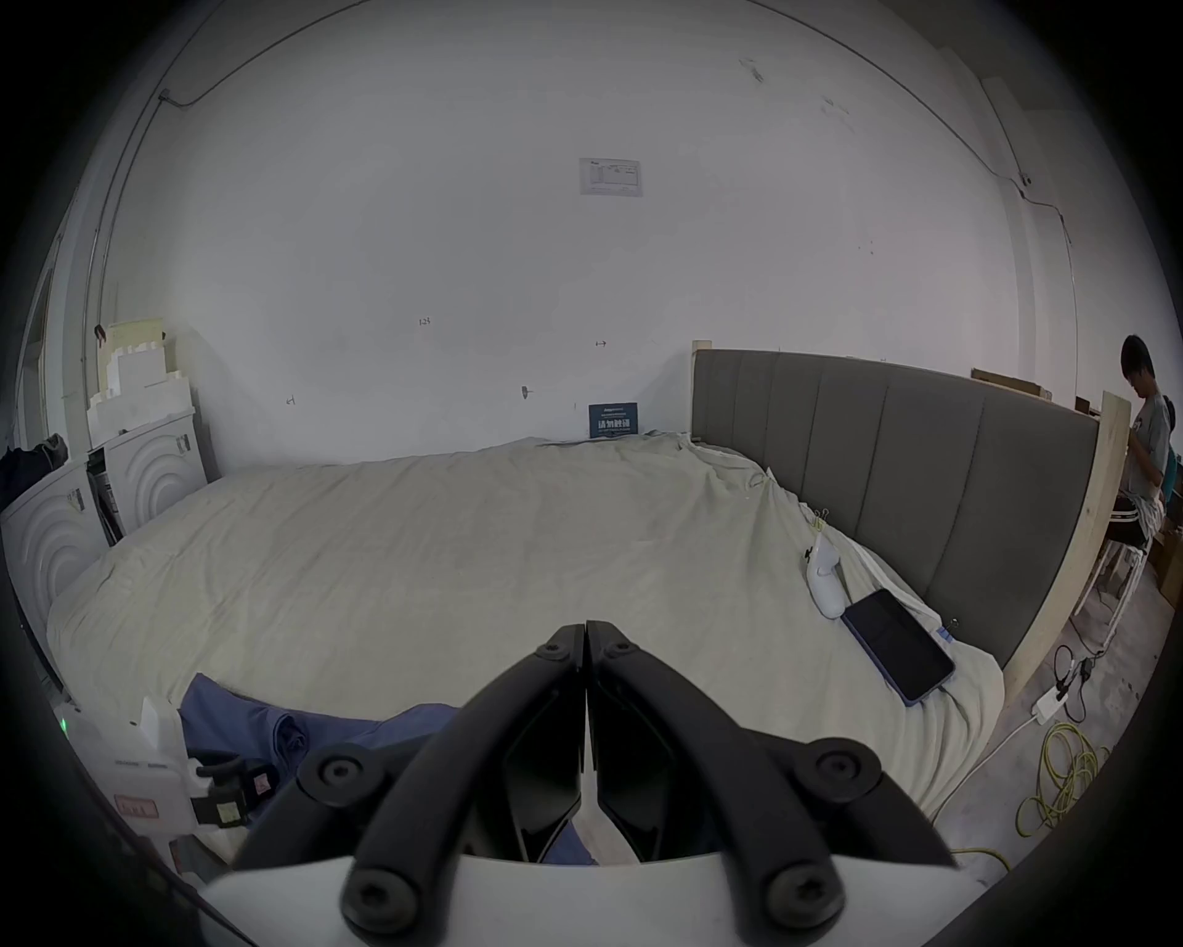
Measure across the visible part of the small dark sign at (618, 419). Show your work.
Actual span: about 17.6 cm
Opposite edges: (589, 421), (637, 419)
Apparent span = sqrt((637 - 589)^2 + (421 - 419)^2) = 48 px
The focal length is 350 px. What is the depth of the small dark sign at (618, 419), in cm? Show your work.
Depth = focal length * actual span / apparent span = 350 * 17.6 / 48 = 128.3 cm
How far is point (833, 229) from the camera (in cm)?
107.4
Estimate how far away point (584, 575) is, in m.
0.478
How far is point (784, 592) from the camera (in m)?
0.404
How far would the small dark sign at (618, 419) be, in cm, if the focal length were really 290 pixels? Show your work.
Depth = focal length * actual span / apparent span = 290 * 17.6 / 48 = 106.3 cm
